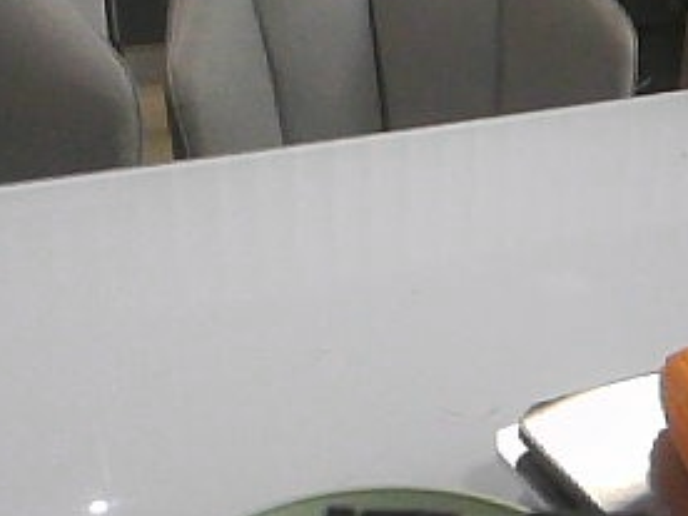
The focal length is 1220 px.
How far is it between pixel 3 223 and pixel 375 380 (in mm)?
309

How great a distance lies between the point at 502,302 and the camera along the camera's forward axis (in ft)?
2.350

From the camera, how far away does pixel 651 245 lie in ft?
2.583

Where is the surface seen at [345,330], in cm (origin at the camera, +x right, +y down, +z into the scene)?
(0.1, 4.1, 69.2)

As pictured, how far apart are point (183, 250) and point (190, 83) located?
0.368 meters

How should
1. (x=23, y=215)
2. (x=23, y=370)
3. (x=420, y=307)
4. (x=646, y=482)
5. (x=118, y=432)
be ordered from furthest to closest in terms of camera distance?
(x=23, y=215) > (x=420, y=307) > (x=23, y=370) > (x=118, y=432) > (x=646, y=482)

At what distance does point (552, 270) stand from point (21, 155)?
546 mm

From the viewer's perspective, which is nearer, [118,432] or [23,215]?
[118,432]

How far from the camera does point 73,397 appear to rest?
634mm

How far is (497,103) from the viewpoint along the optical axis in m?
1.288

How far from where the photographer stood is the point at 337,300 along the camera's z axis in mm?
723

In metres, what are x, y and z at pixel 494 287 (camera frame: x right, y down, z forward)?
(0.091, 0.018, 0.736)

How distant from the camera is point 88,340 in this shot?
687mm

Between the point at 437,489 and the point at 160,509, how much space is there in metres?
0.127

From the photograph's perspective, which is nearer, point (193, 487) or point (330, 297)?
point (193, 487)

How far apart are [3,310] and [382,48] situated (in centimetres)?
65.6

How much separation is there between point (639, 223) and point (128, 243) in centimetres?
33.7

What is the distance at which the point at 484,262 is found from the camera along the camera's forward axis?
2.520 ft

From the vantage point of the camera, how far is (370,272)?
2.480 feet

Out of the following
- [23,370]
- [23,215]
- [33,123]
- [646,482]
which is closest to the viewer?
[646,482]

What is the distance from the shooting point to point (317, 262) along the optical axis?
77.1cm

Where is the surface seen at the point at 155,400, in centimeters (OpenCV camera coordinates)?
(-9.4, 7.2, 63.0)
